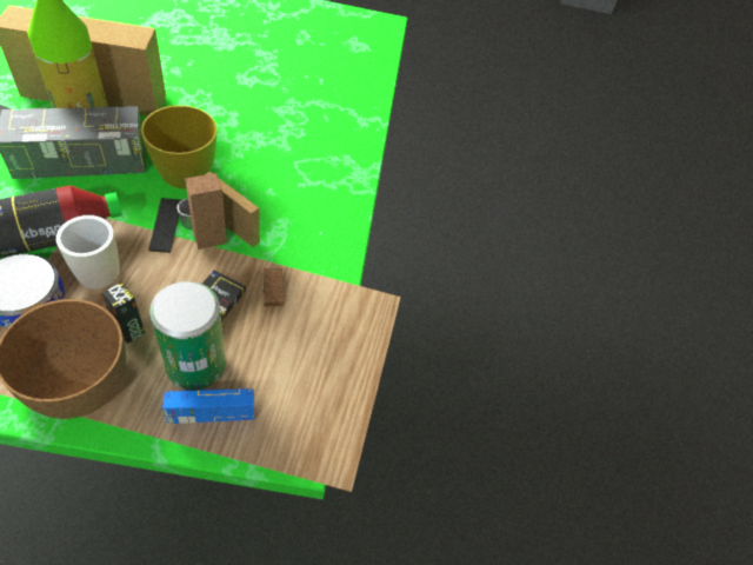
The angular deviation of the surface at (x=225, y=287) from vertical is 90°.
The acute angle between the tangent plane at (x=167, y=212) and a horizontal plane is 0°.
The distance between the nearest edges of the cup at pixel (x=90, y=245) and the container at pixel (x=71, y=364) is 5.1 centimetres.
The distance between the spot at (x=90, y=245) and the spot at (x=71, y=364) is 15.3 centimetres.
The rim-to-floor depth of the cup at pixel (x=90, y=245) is 6.6 centimetres.
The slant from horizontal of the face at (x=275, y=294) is 0°.
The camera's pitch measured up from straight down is 37°.
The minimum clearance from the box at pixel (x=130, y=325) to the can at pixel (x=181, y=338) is 4.1 centimetres.
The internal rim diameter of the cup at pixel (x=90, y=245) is 5.2 centimetres.
